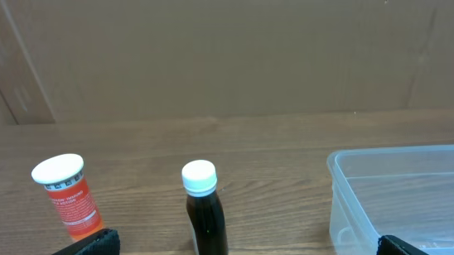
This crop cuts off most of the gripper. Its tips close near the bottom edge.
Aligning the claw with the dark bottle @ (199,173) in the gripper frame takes 4 cm to the left and 5 cm down.
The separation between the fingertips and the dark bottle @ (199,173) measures 14 cm.
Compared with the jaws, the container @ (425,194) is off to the right.
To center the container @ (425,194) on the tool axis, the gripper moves 21 cm to the right and 11 cm down.
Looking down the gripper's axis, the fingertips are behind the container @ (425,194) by 18 cm.
